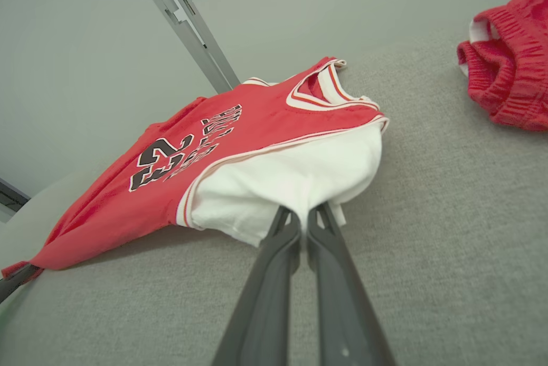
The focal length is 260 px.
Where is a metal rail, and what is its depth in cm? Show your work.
Position in the image: (188, 33)
Edges: (181, 41), (206, 24)
Span in pixels = √((206 − 181)² + (41 − 24)²) = 30 px
Actual span ≈ 7.7 cm
Depth = focal length × actual span / span in pixels = 260 × 7.7 / 30 = 66.7 cm
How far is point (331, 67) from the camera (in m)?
0.299
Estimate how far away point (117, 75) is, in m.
0.711
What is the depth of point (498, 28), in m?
0.176
